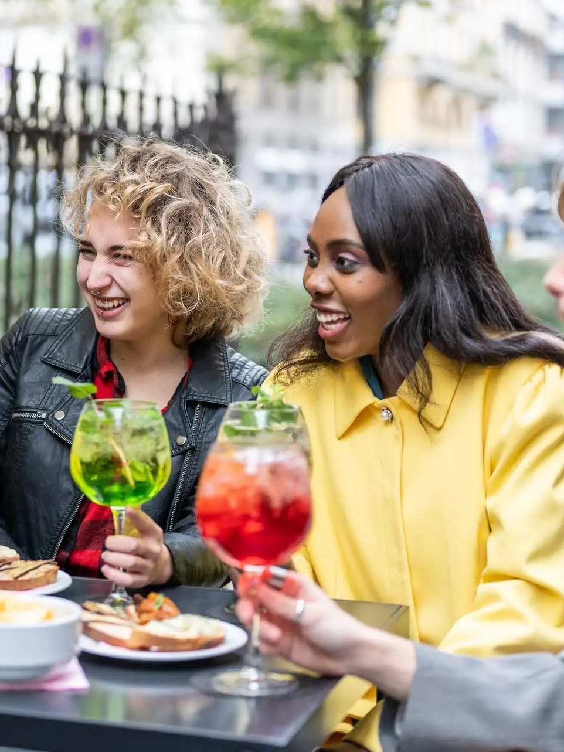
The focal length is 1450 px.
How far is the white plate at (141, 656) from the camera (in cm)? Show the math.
Edges: (80, 651), (246, 637)
Physical span ≈ 24.7 cm
Span in the image = √((246 - 80)² + (651 - 637)²) = 167 px
Distance from the camera = focal length · physical span / span in the image = 1450 · 24.7 / 167 = 214.5 cm
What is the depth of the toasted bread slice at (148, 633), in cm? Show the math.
Edges: (83, 630), (226, 634)
Physical span ≈ 21.7 cm
Span in the image = √((226 - 83)² + (634 - 630)²) = 143 px
Distance from the camera = focal length · physical span / span in the image = 1450 · 21.7 / 143 = 220.0 cm
